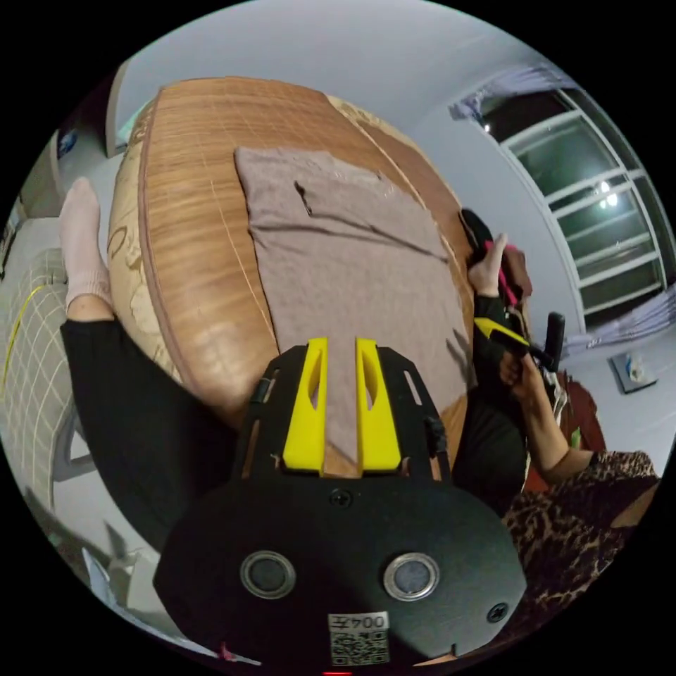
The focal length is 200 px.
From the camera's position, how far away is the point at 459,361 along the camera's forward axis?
0.501m

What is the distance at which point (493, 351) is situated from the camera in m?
0.530

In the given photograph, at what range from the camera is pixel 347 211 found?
385 millimetres

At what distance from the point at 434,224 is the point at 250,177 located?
669 millimetres

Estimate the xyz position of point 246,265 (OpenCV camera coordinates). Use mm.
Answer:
(-138, -115, 255)

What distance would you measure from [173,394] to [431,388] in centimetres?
45.1

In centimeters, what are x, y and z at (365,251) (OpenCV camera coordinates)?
(4.8, -19.3, 38.6)

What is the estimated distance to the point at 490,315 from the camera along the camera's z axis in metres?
0.619

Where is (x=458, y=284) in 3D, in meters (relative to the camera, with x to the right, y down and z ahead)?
(0.416, -0.216, 0.627)

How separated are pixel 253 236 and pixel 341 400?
0.283m

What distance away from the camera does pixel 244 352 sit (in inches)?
9.27

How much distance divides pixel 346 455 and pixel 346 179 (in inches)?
24.73

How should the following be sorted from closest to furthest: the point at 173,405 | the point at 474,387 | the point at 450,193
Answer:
the point at 173,405 → the point at 474,387 → the point at 450,193

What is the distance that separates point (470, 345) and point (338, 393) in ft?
1.694

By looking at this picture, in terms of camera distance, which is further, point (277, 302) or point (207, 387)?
point (277, 302)

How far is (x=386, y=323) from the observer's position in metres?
0.375

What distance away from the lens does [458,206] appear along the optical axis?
1063 millimetres

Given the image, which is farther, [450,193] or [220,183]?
[450,193]

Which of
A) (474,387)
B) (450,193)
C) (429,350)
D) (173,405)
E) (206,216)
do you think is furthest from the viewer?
(450,193)

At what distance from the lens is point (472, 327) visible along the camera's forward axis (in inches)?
24.31

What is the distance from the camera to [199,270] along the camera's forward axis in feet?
0.708

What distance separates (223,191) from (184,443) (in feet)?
1.272

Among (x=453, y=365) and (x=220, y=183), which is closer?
(x=220, y=183)
